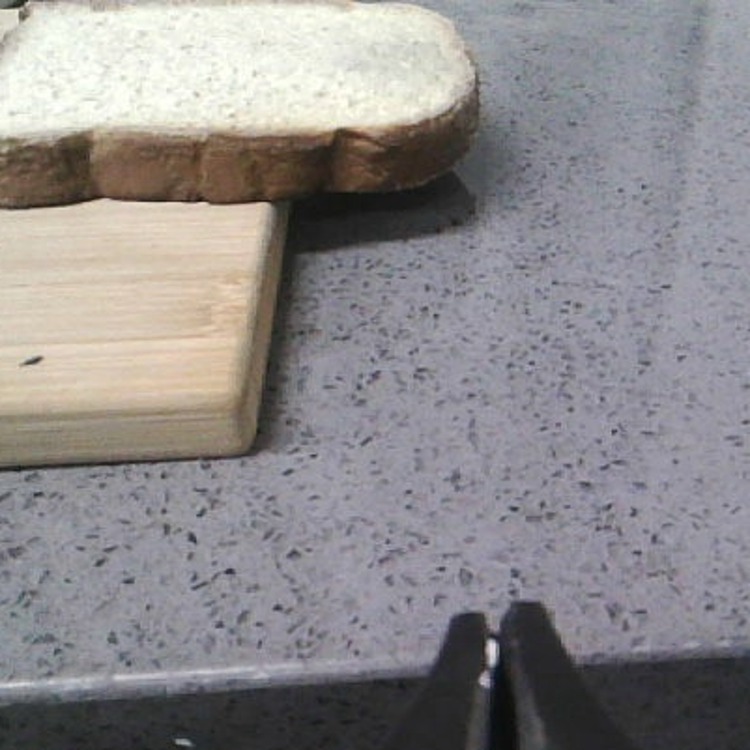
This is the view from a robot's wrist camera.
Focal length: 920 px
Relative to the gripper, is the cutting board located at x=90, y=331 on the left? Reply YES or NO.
YES
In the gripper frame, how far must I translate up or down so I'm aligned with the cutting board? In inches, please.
0.9 inches up
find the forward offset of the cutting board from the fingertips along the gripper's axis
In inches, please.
approx. 3.5 inches
